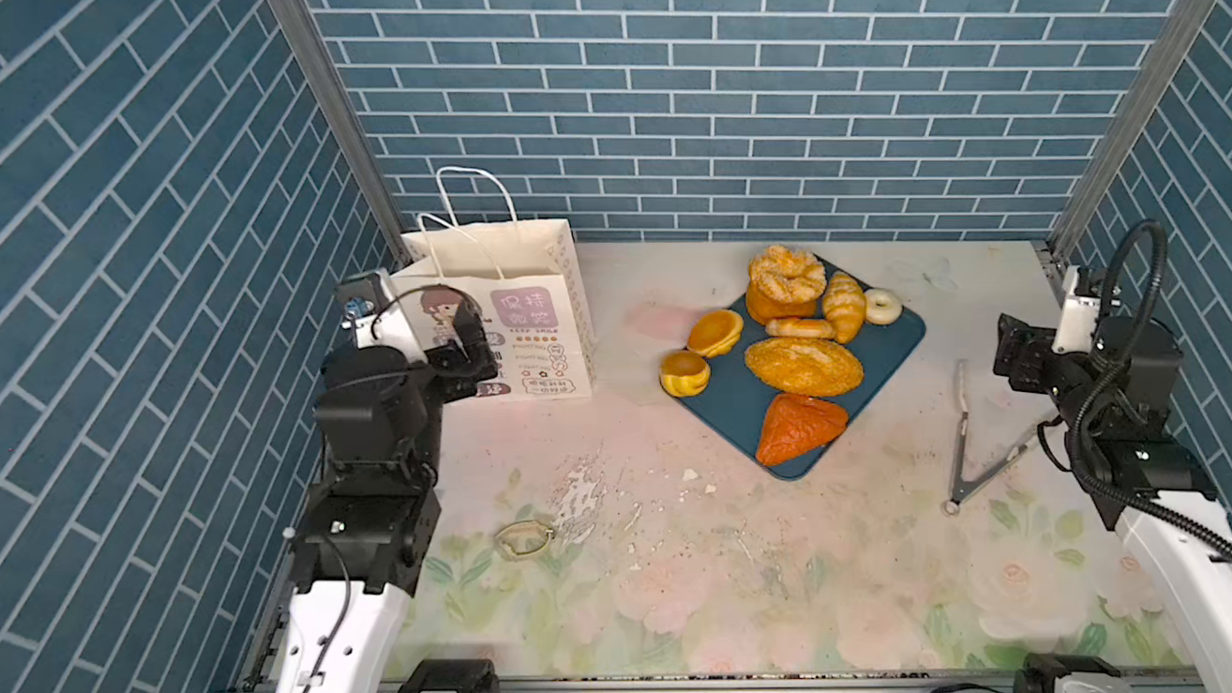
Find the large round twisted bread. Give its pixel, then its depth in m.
(776, 271), 1.120 m
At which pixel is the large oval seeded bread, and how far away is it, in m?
(775, 365), 1.019 m
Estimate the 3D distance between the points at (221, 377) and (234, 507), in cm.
16.1
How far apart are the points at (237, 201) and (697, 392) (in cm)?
63.3
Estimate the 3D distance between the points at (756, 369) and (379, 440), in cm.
63.0
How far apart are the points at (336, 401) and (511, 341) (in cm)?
45.5
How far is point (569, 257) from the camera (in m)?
0.936
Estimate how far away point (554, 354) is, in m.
0.955
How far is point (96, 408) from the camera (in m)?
0.641
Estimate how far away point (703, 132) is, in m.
1.116
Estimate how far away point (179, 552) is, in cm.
73.0
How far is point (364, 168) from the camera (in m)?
1.134
